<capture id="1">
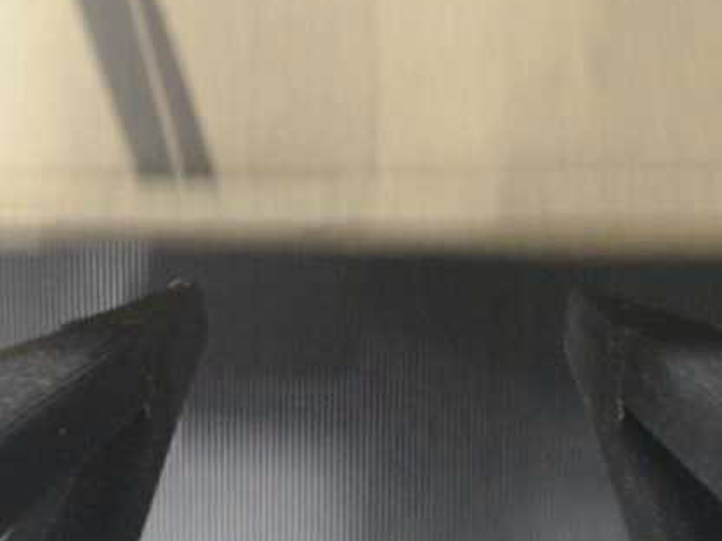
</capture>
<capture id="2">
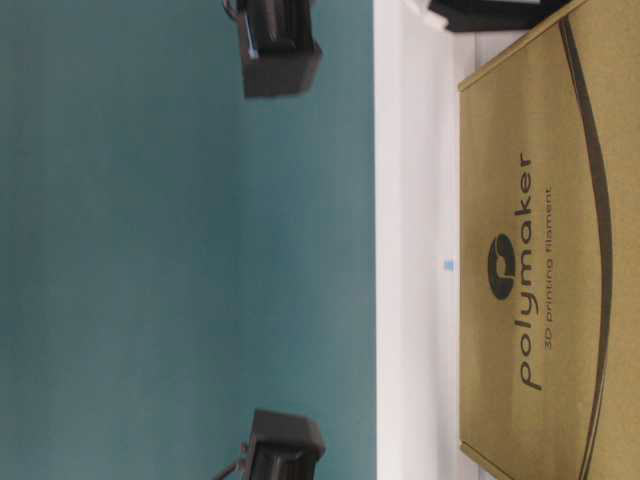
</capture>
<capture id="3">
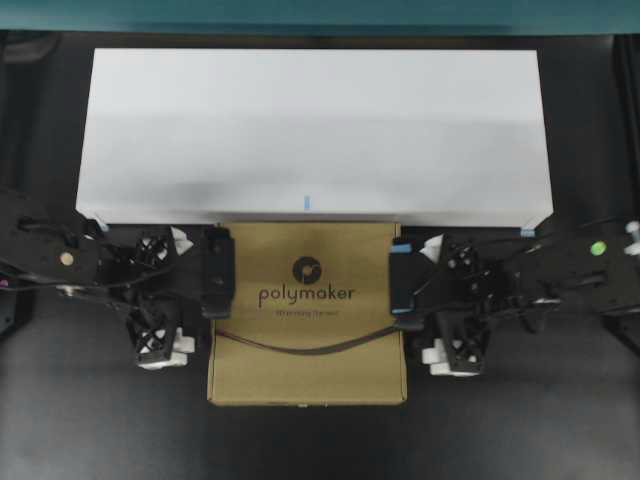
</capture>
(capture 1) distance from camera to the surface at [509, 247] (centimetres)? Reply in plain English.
18.3 centimetres, roughly.
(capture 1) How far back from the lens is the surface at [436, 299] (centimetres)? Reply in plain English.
About 18.4 centimetres from the camera.
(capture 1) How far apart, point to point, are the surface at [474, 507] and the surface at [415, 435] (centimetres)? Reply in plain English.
1.5 centimetres or so.
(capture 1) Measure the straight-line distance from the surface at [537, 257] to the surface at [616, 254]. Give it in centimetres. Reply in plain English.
Approximately 1.4 centimetres.
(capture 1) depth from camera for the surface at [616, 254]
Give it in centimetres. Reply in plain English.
About 18.7 centimetres.
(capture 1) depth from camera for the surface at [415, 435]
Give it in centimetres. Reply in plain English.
About 18.6 centimetres from the camera.
